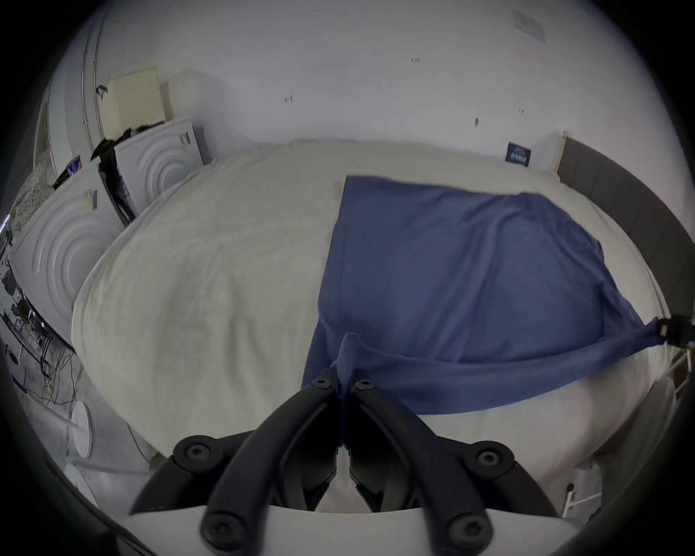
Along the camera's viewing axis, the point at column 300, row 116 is 85.3 cm out.
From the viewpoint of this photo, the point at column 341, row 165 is 51.3 cm away.
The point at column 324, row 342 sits 17.9 cm from the camera.
